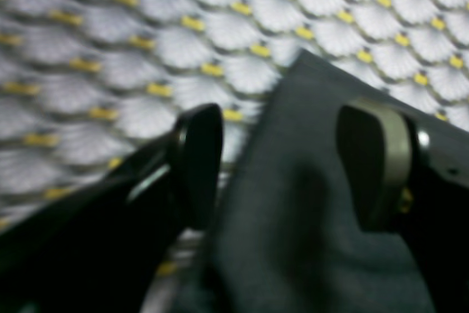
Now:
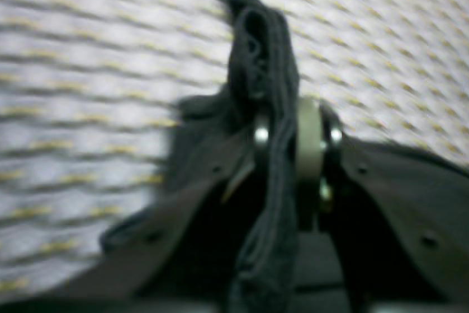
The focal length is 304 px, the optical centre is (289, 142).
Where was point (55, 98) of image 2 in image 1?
[412, 85]
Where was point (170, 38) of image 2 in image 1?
out of view
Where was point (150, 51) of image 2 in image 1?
out of view
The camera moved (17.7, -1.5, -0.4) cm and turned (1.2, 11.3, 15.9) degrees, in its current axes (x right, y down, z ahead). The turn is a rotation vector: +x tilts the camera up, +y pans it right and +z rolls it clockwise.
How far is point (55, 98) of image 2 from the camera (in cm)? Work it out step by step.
Match in image 1: (412, 85)
Lens distortion: small
Without the rotation = (412, 85) rotated by (-1.2, -11.3, -15.9) degrees = (329, 73)
Disparity in x = 329 - 55 = 274 px
Pixels from centre = 329 - 289 = 40 px
Depth = (focal length * move right - pixels from centre * move ahead) / disparity = (304 * 17.7 - 40 * (-0.4)) / 274 = (5380.8 - (-16)) / 274 = 5396.8 / 274 = 19.7 cm
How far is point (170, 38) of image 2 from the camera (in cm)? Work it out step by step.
Match in image 1: out of view, so can't triangulate
Estimated depth ≈ 22.8 cm
